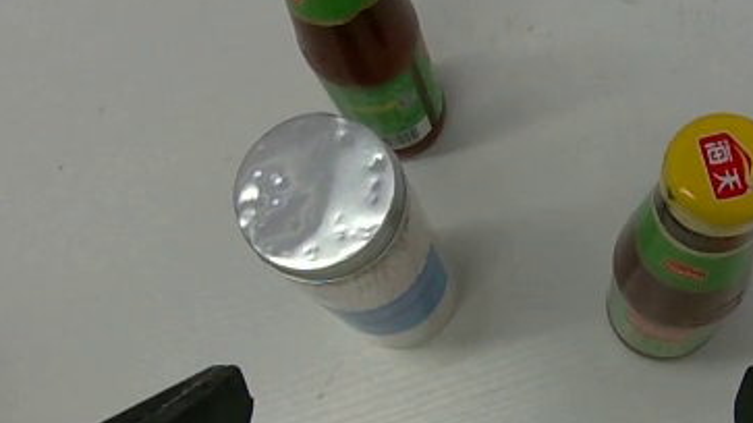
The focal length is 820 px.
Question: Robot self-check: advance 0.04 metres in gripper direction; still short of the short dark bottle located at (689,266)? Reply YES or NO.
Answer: YES

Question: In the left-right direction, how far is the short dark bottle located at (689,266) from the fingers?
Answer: right: 0.063 metres

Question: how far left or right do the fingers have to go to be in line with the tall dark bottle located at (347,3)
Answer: left: 0.054 metres

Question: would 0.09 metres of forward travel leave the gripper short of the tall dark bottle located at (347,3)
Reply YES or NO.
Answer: YES

